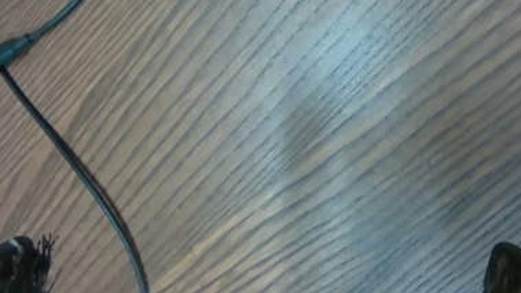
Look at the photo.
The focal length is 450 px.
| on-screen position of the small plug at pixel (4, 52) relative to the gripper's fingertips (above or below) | Above. |
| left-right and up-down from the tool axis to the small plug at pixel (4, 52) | 18.3 centimeters left, then 2.5 centimeters down. |
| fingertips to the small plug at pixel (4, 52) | 28.3 centimeters. |
